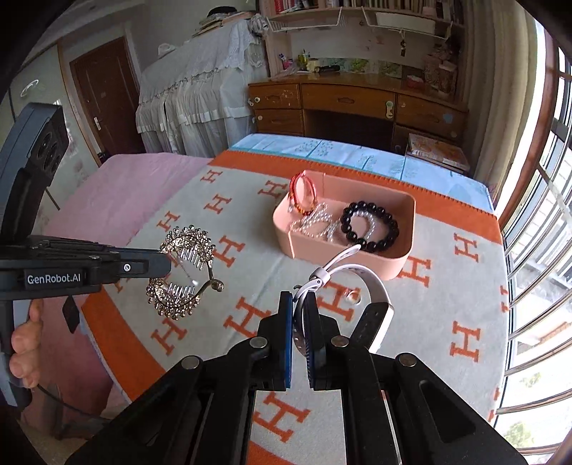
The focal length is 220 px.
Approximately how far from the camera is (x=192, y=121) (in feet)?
4.242

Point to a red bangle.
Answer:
(302, 193)

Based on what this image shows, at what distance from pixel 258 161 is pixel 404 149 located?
0.826m

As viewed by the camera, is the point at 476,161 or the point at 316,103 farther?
the point at 316,103

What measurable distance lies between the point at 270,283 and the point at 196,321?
10.8 cm

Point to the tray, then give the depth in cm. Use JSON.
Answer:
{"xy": [393, 265], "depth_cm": 22.8}

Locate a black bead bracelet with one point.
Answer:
(370, 225)

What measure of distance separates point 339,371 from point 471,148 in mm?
1031

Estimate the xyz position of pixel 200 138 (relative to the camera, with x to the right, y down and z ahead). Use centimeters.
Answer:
(-71.3, -80.4, 141.3)

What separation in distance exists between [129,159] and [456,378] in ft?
5.603

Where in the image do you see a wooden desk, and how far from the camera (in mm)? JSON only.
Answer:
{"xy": [357, 104], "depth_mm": 880}

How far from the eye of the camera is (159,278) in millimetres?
137

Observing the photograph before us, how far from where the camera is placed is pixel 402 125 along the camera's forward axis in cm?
84.6

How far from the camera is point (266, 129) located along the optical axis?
4.068 ft

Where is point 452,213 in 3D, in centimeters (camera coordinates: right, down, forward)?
(27.5, -5.6, 31.1)

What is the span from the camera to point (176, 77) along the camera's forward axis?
115.8 centimetres

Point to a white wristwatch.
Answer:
(371, 286)

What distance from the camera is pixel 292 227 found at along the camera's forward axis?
1.061 feet

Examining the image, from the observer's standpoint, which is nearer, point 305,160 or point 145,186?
point 305,160

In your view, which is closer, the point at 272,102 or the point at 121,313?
the point at 121,313

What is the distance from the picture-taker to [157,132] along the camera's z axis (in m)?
1.534

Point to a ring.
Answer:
(352, 296)

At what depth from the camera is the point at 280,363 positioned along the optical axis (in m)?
0.070
